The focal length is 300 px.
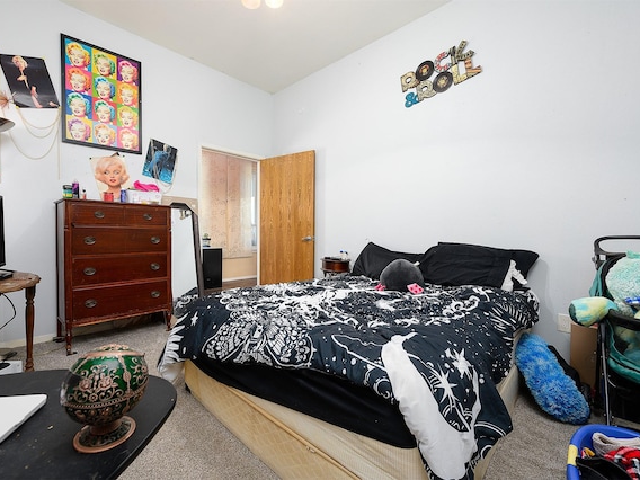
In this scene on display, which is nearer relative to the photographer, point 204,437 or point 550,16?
point 204,437

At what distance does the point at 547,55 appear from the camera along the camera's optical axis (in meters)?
2.25

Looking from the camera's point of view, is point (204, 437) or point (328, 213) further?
point (328, 213)

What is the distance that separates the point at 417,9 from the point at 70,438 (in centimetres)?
361

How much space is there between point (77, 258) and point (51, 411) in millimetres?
2121

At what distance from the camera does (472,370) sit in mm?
1082

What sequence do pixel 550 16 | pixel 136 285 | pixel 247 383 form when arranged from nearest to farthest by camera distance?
1. pixel 247 383
2. pixel 550 16
3. pixel 136 285

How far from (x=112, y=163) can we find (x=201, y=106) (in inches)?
50.2

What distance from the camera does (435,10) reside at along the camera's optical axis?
9.13 ft

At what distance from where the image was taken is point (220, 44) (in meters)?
3.24

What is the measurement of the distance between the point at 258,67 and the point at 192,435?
3838mm

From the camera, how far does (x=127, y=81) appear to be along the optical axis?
3.04m

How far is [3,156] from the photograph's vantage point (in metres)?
2.39

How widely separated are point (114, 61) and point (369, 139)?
2710 mm

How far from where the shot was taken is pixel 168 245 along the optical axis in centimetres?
292

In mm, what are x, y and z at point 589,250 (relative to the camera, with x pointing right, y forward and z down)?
(1836, 2116, 72)

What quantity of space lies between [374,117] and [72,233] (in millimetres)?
3021

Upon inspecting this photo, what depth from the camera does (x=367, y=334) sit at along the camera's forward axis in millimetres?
1232

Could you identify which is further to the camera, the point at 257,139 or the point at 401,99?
the point at 257,139

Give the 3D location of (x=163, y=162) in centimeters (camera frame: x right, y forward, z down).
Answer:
(-175, 331, -86)

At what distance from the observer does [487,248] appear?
2.39 metres

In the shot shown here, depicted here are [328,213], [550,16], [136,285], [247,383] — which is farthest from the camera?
[328,213]

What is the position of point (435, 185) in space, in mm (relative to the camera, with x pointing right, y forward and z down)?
(1068, 2838, -509)
